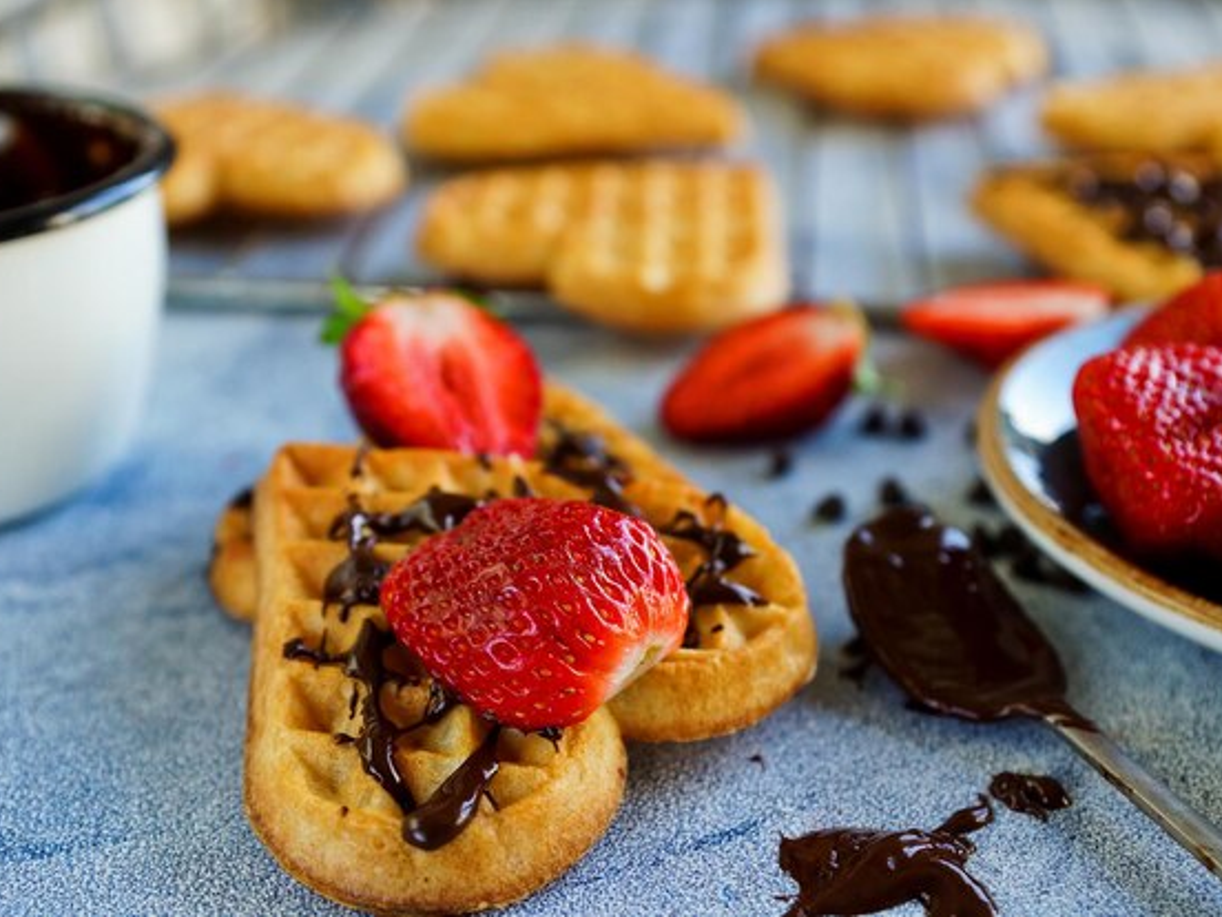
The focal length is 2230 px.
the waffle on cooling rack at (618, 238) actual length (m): 0.070
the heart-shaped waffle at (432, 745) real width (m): 0.070
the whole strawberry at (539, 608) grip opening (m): 0.027
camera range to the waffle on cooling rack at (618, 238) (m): 0.436
